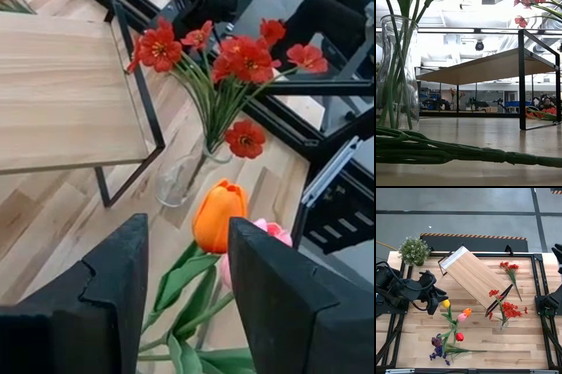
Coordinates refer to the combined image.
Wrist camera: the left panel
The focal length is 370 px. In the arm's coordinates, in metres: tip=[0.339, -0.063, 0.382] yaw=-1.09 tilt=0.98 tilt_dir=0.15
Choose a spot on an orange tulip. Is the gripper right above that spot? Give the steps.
Orange tulip: at (218, 216)
Spot straight below the gripper: (18, 356)
Offset right in the image ~ 0.066 m
Offset up in the image ~ 0.053 m
Image right, in the arm's axes = (cos(yaw), sin(yaw)) = (cos(-1.09), sin(-1.09)) = (0.462, -0.887)
Image up, in the arm's axes = (-sin(yaw), cos(yaw)) = (0.887, 0.462)
Move = offset right * image right + offset up * image up = 0.066 * (0.462, -0.887) + 0.053 * (0.887, 0.462) = (0.078, -0.034) m
Target = tip + move = (0.339, -0.063) + (0.078, -0.034) = (0.417, -0.097) m
Distance to move = sqrt(0.078**2 + (-0.034)**2) = 0.085 m
Lined up (within 0.02 m)? 0.085 >= 0.02, so no
